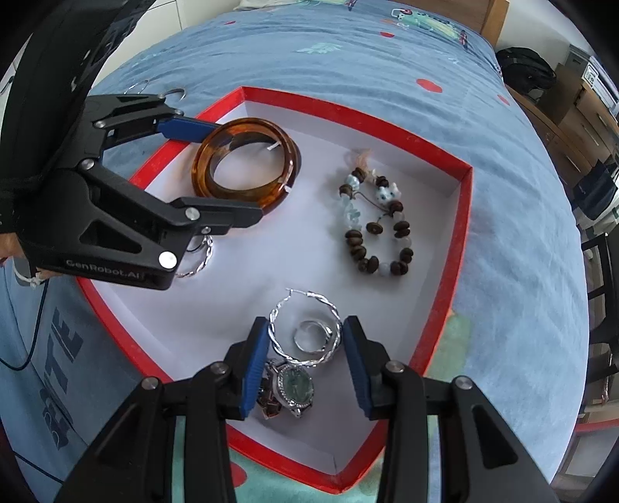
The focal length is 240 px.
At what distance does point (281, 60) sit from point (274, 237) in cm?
30.2

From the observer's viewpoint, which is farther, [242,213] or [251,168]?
[251,168]

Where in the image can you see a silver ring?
(310, 337)

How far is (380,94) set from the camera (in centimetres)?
21.5

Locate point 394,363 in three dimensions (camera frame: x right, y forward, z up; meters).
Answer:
(0.033, 0.079, -0.038)

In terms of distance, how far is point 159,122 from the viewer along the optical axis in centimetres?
11.4

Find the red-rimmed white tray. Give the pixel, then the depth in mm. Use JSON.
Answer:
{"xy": [464, 232], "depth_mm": 106}

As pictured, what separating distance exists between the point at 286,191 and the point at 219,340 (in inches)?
3.96

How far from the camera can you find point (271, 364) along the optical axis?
11.0cm

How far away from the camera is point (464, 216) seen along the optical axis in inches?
4.47

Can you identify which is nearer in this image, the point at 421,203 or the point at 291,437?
the point at 291,437

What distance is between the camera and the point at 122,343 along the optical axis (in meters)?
0.088

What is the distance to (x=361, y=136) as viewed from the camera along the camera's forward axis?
0.157m

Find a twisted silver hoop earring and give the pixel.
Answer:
(277, 310)

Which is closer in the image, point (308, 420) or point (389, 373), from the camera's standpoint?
point (389, 373)

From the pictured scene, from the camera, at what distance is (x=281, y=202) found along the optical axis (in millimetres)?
152

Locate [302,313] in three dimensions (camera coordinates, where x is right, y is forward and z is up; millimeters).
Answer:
(-2, 127, -29)

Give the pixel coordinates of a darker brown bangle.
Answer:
[296, 159]

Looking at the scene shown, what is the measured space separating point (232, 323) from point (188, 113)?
21.6 centimetres

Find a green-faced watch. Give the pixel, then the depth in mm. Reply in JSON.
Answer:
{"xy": [296, 383], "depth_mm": 105}

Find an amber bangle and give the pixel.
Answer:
(240, 195)

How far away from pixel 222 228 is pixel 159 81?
1.203ft

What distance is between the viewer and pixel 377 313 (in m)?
0.126
